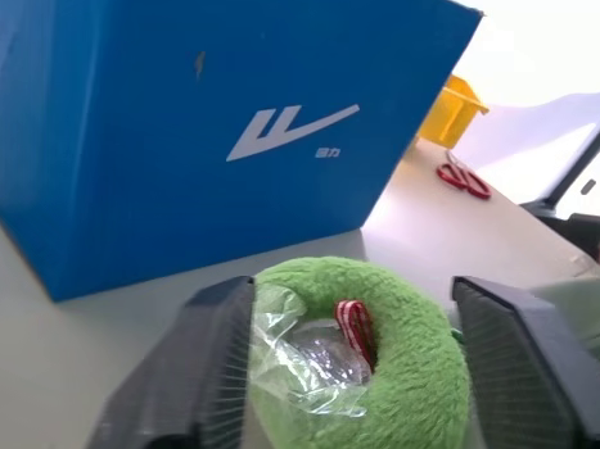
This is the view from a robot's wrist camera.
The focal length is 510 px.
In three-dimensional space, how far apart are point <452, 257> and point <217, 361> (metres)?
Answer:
0.508
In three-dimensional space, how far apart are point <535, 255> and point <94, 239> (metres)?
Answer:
0.563
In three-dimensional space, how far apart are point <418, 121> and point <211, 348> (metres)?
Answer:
0.403
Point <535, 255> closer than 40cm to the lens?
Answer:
no
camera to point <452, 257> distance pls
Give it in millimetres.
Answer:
546
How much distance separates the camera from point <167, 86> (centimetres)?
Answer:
24.7
